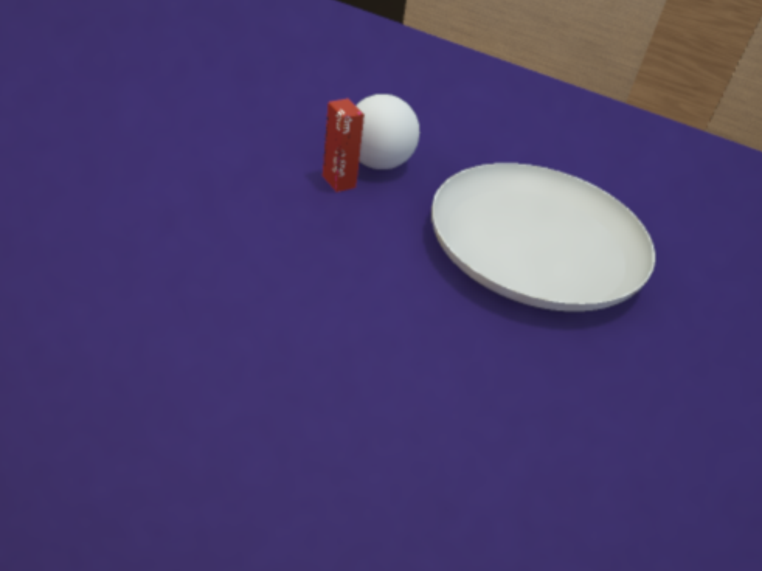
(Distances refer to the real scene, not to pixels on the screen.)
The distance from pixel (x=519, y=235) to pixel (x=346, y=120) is 144 millimetres.
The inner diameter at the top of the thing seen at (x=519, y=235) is 148 millimetres.
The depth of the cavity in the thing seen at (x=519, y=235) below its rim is 16 millimetres.
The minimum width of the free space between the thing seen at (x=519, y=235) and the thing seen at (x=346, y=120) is 61 millimetres.
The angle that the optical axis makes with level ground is 43°.
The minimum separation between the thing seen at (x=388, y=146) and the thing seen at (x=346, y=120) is 6 millimetres.
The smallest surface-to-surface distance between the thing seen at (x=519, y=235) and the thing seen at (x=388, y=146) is 38 millimetres.
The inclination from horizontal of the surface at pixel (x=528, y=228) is 0°.
